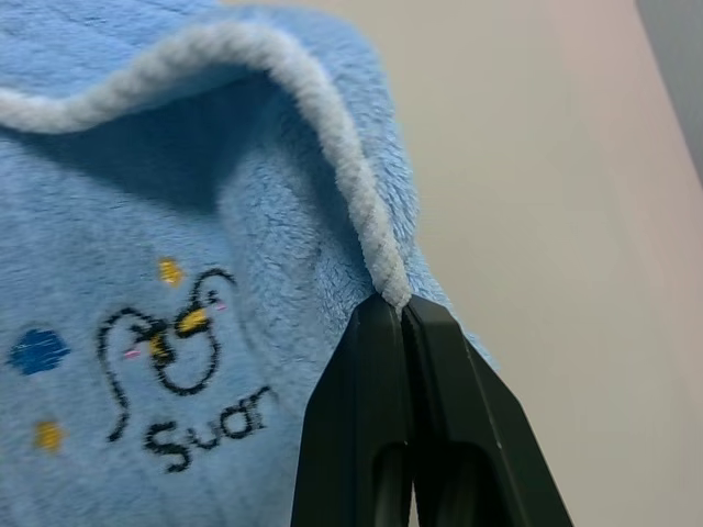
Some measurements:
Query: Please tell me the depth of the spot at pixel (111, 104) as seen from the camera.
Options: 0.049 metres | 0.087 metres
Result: 0.087 metres
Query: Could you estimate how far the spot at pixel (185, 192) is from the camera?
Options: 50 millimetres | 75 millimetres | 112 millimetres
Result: 112 millimetres
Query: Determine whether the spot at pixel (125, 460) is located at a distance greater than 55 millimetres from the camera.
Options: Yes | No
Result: Yes
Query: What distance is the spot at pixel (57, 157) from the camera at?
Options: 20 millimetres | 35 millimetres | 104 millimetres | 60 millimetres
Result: 104 millimetres
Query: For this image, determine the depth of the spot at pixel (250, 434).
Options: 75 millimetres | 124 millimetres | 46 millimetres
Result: 124 millimetres
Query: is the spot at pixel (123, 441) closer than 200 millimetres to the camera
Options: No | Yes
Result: Yes
